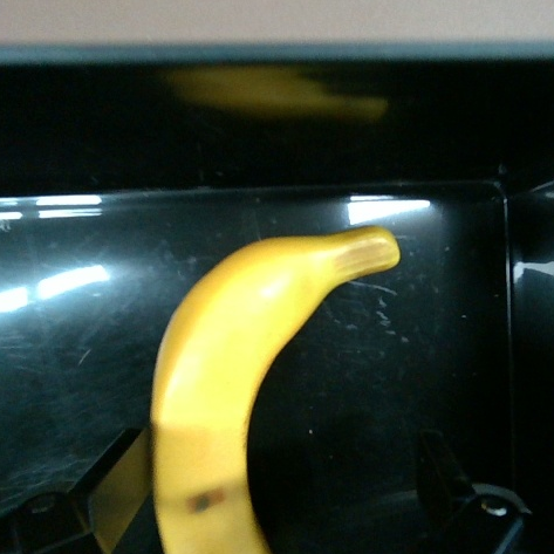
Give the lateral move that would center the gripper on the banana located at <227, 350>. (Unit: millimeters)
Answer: 16 left
